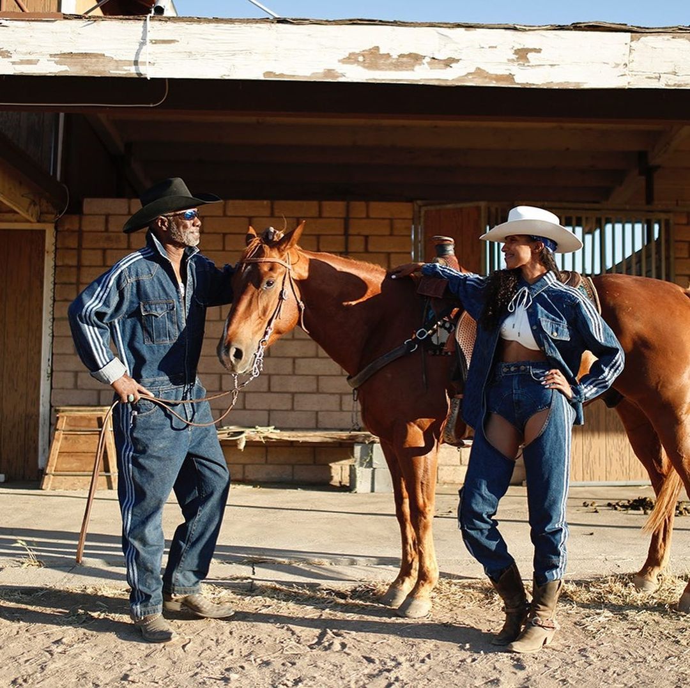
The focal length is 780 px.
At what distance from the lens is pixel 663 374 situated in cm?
412

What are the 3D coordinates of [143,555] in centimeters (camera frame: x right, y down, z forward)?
(-92, 96, 356)

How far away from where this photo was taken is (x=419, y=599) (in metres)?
3.87

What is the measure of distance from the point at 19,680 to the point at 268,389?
5296mm

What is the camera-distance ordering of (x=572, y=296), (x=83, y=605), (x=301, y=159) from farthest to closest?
(x=301, y=159)
(x=83, y=605)
(x=572, y=296)

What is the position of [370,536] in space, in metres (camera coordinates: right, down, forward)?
(0.19, 1.42, 5.79)

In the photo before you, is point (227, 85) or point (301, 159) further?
point (301, 159)

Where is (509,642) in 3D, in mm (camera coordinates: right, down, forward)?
(725, 1315, 3457)

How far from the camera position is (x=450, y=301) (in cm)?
404

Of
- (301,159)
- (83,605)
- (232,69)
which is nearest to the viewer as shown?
(83,605)

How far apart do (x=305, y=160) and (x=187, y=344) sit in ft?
19.5

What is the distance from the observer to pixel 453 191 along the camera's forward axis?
10.6m

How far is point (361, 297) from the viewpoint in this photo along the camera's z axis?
4.11 metres

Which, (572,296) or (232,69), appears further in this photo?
(232,69)

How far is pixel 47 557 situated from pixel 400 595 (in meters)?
2.43

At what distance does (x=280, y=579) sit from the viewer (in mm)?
4578

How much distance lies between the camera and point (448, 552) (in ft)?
17.1

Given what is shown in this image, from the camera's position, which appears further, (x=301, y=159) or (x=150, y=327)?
(x=301, y=159)

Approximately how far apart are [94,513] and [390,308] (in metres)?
3.81

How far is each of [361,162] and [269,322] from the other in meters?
5.86

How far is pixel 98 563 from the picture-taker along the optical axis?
492 centimetres

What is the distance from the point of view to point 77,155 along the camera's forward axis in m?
8.72

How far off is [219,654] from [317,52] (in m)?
3.67
